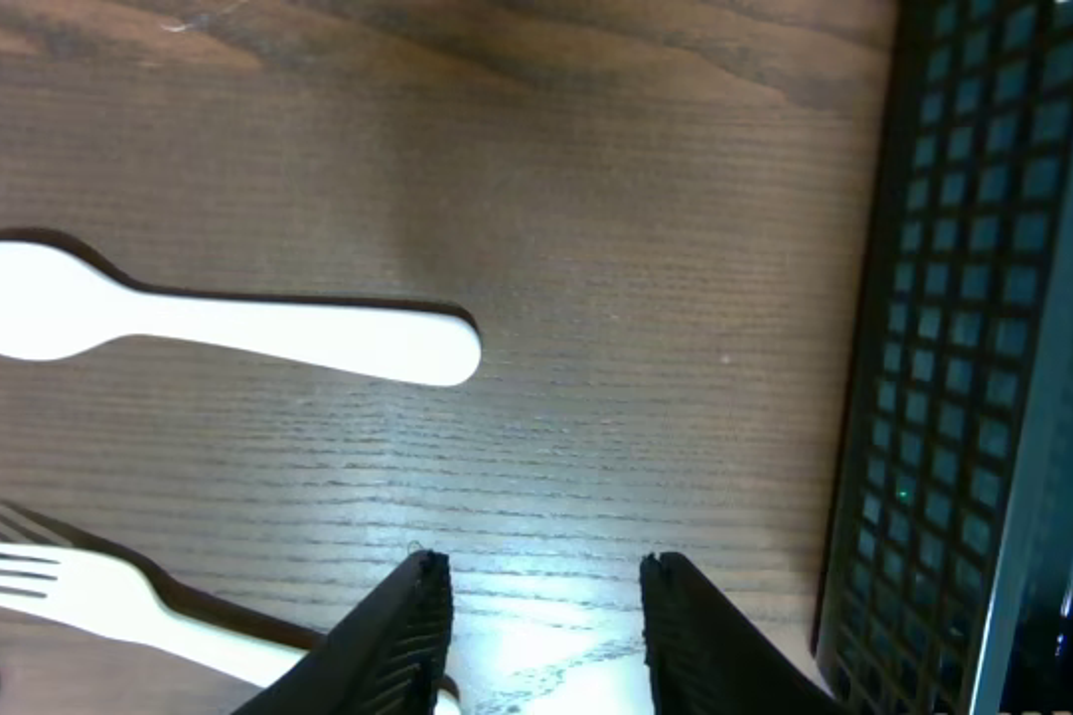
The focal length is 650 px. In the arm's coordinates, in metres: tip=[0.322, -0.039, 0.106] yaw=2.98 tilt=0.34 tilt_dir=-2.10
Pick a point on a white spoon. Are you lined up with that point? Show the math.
White spoon: pixel (20, 296)
Spot straight below the gripper: (491, 411)
Error right in the image ≈ -0.138 m
Error up in the image ≈ 0.037 m
Image right, in the arm's axes = (cos(yaw), sin(yaw)) = (cos(2.98), sin(2.98)) = (-0.987, 0.161)
Image up, in the arm's axes = (-sin(yaw), cos(yaw)) = (-0.161, -0.987)
Move = error right · image right + error up · image up = -0.138 · (-0.987, 0.161) + 0.037 · (-0.161, -0.987) = (0.130, -0.059) m
New position = tip + move = (0.322, -0.039) + (0.130, -0.059) = (0.452, -0.098) m
Length of the move = √(0.130² + (-0.059)²) = 0.143 m
Lined up (within 0.02 m)? 0.143 ≥ 0.02, so no
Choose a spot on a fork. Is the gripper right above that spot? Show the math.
Fork: pixel (72, 586)
Spot straight below the gripper: (491, 411)
Error right in the image ≈ -0.134 m
Error up in the image ≈ -0.055 m
Image right, in the arm's axes = (cos(yaw), sin(yaw)) = (cos(2.98), sin(2.98)) = (-0.987, 0.161)
Image up, in the arm's axes = (-sin(yaw), cos(yaw)) = (-0.161, -0.987)
Move = error right · image right + error up · image up = -0.134 · (-0.987, 0.161) + (-0.055) · (-0.161, -0.987) = (0.141, 0.033) m
New position = tip + move = (0.322, -0.039) + (0.141, 0.033) = (0.463, -0.006) m
Length of the move = √(0.141² + 0.033²) = 0.145 m
Lined up (within 0.02 m)? 0.145 ≥ 0.02, so no
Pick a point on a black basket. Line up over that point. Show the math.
Black basket: pixel (996, 608)
Spot straight below the gripper: (491, 411)
Error right in the image ≈ 0.095 m
Error up in the image ≈ -0.020 m
Image right, in the arm's axes = (cos(yaw), sin(yaw)) = (cos(2.98), sin(2.98)) = (-0.987, 0.161)
Image up, in the arm's axes = (-sin(yaw), cos(yaw)) = (-0.161, -0.987)
Move = error right · image right + error up · image up = 0.095 · (-0.987, 0.161) + (-0.020) · (-0.161, -0.987) = (-0.091, 0.035) m
New position = tip + move = (0.322, -0.039) + (-0.091, 0.035) = (0.231, -0.004) m
Length of the move = √((-0.091)² + 0.035²) = 0.097 m
Lined up before moving (within 0.02 m)? 0.097 ≥ 0.02, so no
